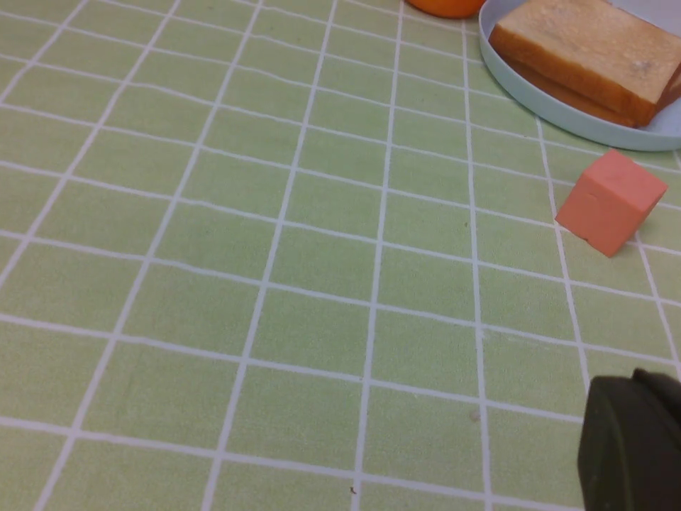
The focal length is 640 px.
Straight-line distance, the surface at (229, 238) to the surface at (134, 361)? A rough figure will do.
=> 3 in.
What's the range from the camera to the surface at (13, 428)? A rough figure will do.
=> 8 in.
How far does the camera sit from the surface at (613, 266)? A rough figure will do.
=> 13 in.
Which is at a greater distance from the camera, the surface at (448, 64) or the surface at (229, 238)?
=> The surface at (448, 64).
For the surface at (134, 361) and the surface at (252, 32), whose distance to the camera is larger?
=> The surface at (252, 32).
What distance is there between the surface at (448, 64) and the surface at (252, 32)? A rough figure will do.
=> 5 in.
